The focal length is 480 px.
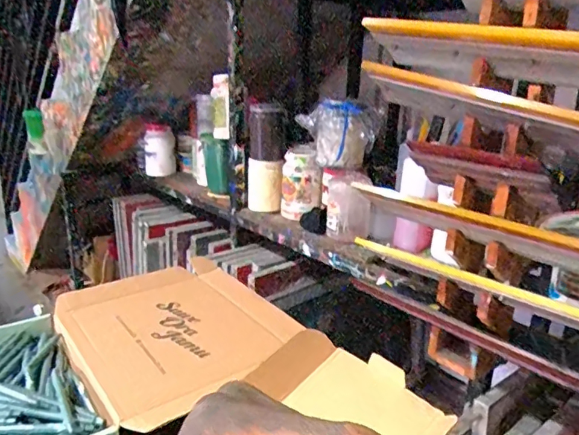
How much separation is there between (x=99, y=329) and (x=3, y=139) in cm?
151.9

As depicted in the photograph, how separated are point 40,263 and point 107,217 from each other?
46.7 cm

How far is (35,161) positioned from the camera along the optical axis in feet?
5.62

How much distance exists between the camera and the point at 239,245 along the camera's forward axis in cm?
122.6

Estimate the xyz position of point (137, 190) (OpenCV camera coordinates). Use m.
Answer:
(-0.519, -0.094, 1.646)

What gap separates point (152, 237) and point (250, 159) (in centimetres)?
40.2

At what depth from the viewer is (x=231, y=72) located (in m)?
1.10

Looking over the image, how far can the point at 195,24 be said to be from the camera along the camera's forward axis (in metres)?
1.20

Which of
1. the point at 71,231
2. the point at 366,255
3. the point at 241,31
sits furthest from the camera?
the point at 71,231

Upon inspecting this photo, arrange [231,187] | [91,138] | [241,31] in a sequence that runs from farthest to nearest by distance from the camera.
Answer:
[91,138], [231,187], [241,31]

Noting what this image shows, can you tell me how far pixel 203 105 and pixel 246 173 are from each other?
0.23m

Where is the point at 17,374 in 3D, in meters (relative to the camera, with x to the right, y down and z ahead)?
(-0.363, 0.208, 0.643)

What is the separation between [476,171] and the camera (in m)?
0.64

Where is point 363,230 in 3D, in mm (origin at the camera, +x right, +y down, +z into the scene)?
(156, 27, 1017)

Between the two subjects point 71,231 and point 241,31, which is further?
point 71,231

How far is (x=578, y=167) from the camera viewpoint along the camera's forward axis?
794mm

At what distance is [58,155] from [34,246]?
0.66 m

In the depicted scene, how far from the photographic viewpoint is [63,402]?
581 mm

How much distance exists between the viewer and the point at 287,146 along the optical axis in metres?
1.13

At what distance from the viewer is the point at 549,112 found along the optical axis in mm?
595

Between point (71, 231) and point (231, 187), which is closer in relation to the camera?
point (231, 187)

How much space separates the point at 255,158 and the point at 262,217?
0.14 metres

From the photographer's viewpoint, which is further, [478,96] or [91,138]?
[91,138]
